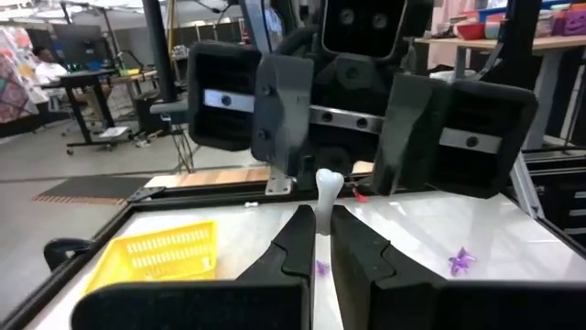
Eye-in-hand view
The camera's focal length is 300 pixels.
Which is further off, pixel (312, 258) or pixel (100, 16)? Pixel (100, 16) is the more distant one.
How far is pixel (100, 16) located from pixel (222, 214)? Approximately 5.278 meters.
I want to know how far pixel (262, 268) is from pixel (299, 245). Straight line: 0.014 meters.
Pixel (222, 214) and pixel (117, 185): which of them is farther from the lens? Pixel (117, 185) lies farther out.
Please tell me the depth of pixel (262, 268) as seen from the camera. The depth is 0.063 meters.
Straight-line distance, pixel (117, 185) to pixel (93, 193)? I get 0.195 meters.
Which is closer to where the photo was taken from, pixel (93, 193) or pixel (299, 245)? Pixel (299, 245) is nearer.
